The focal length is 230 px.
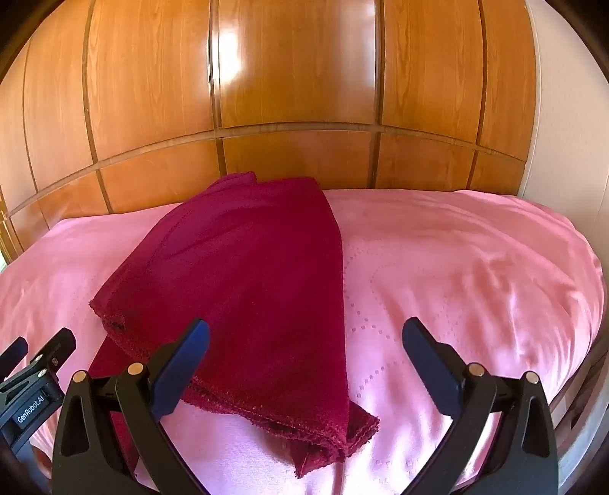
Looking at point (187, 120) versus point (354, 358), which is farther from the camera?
point (187, 120)

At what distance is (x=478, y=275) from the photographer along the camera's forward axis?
328 mm

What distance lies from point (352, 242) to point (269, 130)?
0.347 meters

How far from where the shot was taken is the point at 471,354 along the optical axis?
8.67 inches

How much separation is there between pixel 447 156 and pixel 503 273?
1.398ft

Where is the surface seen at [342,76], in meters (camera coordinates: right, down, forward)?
(0.091, -0.414, 0.424)

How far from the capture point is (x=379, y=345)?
24.6 cm

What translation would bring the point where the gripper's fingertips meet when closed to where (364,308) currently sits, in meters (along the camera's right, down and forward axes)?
(0.077, 0.031, 0.159)

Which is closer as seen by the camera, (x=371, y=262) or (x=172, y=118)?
(x=371, y=262)

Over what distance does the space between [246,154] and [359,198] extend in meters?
0.300

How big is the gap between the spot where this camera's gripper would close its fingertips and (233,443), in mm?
162

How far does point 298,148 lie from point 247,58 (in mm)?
267

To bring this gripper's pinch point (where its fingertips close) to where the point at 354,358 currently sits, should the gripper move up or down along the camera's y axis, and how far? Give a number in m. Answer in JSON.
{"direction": "down", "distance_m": 0.076}

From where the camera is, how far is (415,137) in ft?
1.768

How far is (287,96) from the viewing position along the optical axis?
45.6 centimetres

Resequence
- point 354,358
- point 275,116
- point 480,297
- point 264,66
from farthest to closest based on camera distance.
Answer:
point 275,116 → point 264,66 → point 480,297 → point 354,358

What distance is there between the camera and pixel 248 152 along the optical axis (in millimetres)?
543

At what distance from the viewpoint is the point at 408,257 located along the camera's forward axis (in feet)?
1.220

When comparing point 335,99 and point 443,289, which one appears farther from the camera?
point 335,99

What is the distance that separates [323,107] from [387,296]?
45.0 centimetres

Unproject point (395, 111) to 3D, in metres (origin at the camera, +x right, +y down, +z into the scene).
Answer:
(0.235, -0.368, 0.488)

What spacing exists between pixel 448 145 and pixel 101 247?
3.448ft

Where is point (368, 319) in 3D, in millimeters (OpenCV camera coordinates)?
(80, 79, 276)

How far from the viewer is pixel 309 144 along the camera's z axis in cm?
54.9

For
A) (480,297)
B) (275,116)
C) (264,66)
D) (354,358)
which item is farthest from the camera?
(275,116)

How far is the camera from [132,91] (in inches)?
14.14

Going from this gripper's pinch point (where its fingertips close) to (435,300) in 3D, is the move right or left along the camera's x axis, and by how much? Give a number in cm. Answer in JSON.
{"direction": "right", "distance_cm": 18.9}
